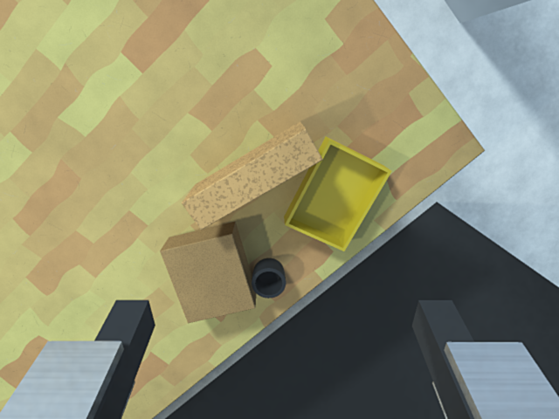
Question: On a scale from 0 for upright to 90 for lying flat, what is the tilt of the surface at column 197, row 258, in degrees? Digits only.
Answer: 90

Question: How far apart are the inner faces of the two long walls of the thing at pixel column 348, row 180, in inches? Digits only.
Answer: 2.6

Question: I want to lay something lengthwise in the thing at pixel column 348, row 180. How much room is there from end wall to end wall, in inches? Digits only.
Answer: 3.6

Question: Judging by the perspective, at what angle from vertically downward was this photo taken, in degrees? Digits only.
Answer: 19

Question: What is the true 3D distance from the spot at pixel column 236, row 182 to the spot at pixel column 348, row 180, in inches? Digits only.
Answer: 5.2

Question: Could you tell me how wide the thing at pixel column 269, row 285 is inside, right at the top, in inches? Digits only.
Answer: 1.2

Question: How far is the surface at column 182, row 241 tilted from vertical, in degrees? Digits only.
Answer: 1

